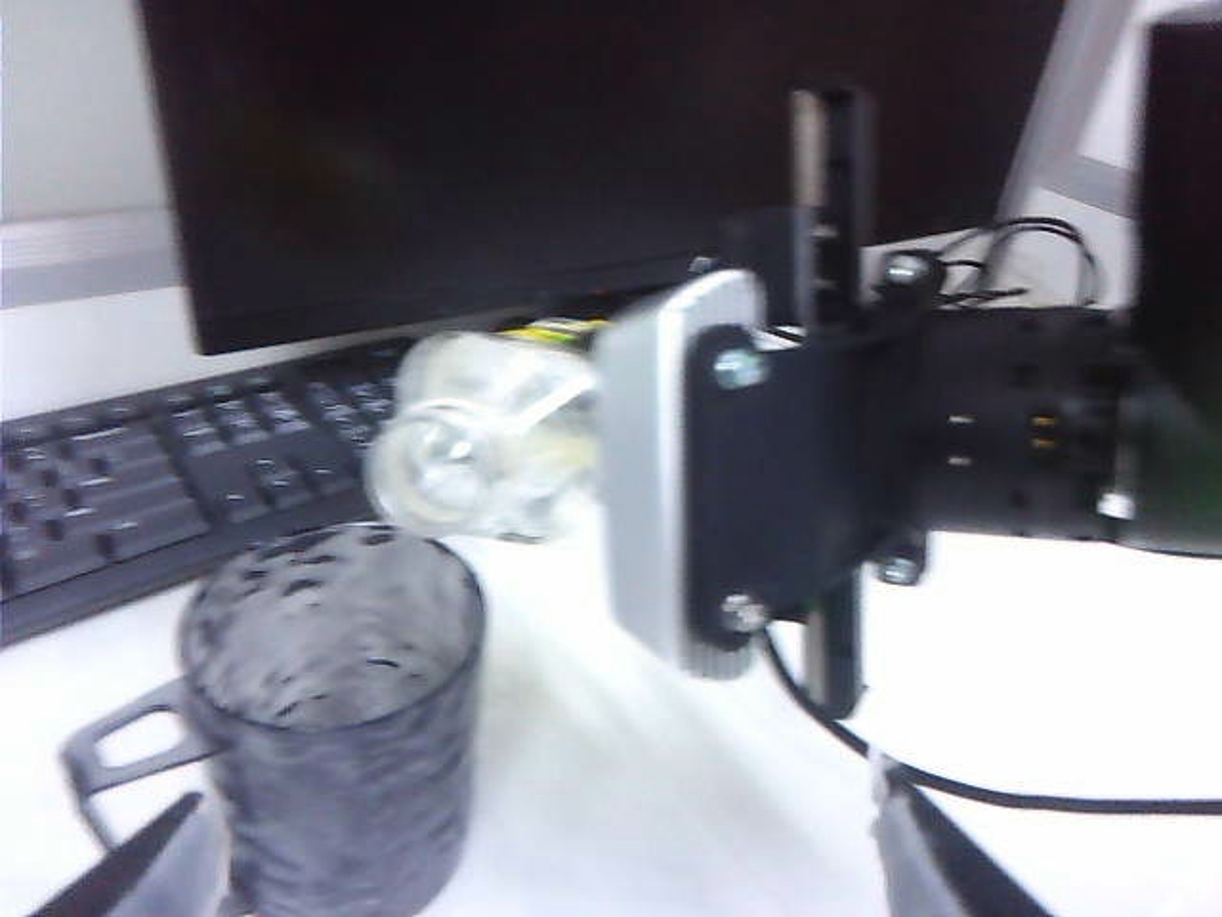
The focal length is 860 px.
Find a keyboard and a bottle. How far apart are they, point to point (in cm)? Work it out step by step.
Keyboard: pixel (174, 480), depth ≈ 37.5 cm
Bottle: pixel (480, 461), depth ≈ 20.3 cm
Gap across the image ≈ 16.0 cm
Depth gap = 37.5 - 20.3 = 17.2 cm
Straight-line distance = sqrt(gap across the image^2 + depth gap^2) = sqrt(16.0^2 + 17.2^2) = 23.5 cm
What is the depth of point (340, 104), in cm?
33.8
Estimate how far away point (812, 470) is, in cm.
16.6
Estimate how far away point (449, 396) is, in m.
0.21
